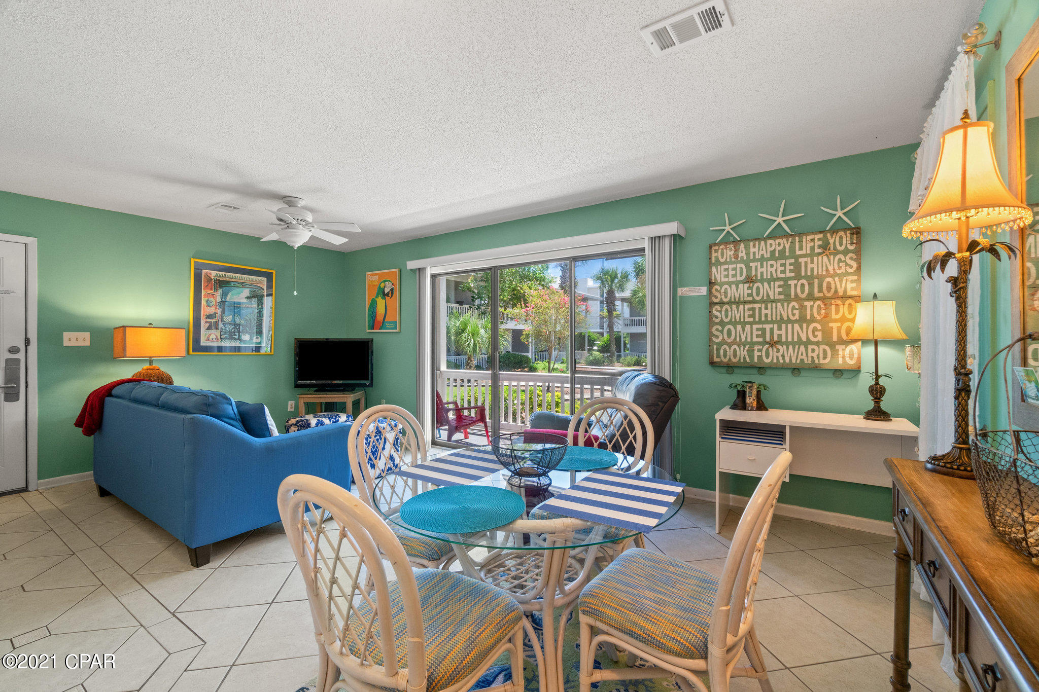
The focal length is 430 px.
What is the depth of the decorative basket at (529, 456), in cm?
152.5
